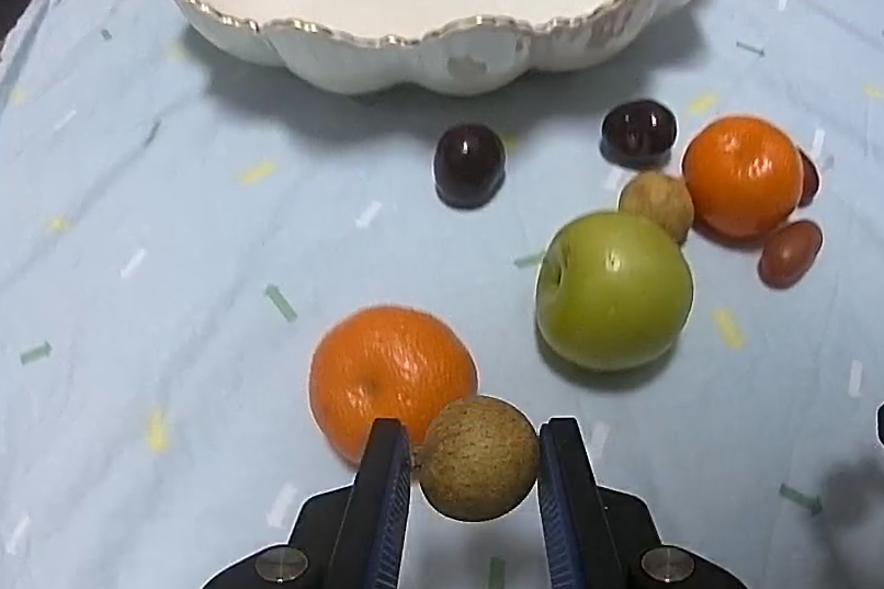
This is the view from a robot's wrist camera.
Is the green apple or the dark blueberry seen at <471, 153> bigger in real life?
The green apple
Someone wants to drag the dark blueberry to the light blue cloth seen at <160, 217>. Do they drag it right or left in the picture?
Left
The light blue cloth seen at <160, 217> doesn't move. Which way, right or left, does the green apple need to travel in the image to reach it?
Left
